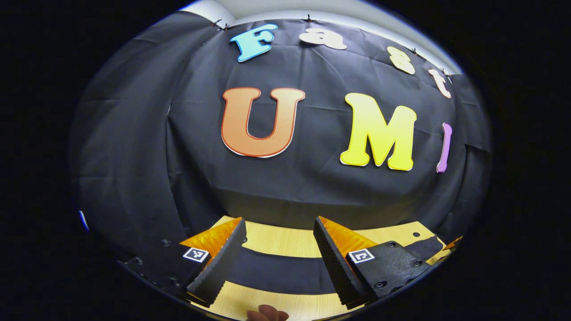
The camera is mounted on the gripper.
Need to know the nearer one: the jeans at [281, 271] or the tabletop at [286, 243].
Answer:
The jeans.
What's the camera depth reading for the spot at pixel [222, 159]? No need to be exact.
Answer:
484 mm.
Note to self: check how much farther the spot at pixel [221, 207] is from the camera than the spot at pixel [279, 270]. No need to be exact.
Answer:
263 mm.
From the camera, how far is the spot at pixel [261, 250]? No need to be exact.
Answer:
380 mm.
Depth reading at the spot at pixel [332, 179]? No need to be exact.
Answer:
457 mm.
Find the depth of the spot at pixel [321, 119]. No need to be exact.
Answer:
443 mm.
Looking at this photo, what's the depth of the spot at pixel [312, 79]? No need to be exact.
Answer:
441 mm.
